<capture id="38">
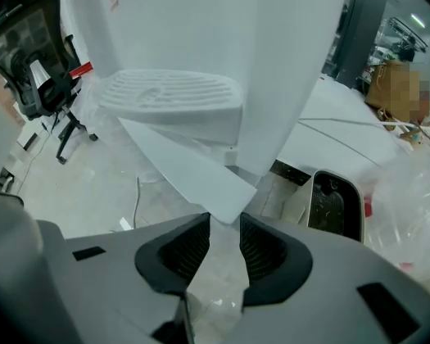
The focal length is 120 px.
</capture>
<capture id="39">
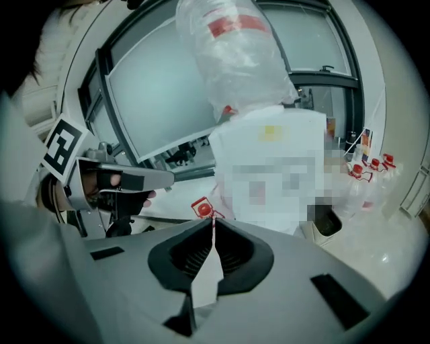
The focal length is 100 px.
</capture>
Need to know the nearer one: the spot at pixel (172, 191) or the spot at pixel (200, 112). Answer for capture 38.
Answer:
spot at pixel (200, 112)
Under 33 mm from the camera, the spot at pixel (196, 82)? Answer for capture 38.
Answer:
no
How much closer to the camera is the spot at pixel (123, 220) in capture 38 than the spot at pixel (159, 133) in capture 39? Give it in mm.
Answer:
468
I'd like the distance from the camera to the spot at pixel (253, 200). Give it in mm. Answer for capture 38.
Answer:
485
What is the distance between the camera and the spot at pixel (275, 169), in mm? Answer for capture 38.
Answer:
514
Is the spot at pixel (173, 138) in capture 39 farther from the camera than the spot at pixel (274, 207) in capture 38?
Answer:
yes
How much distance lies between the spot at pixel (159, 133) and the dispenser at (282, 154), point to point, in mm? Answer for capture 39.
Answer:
1084
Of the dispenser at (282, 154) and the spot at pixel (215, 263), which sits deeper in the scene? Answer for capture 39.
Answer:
spot at pixel (215, 263)
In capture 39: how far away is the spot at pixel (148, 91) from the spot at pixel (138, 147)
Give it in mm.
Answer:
676
